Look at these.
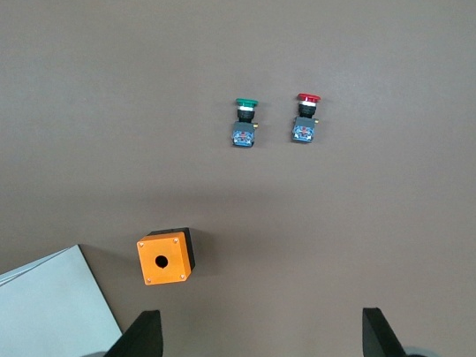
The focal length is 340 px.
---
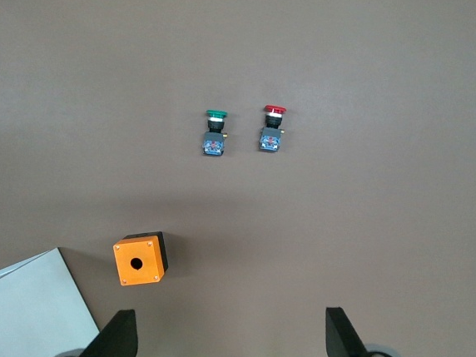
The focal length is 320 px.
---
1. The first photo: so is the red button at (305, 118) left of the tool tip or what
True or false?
false
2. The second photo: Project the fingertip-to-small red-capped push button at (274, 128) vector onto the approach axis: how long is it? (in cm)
roughly 42.7 cm
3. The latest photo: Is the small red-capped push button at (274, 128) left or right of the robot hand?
right
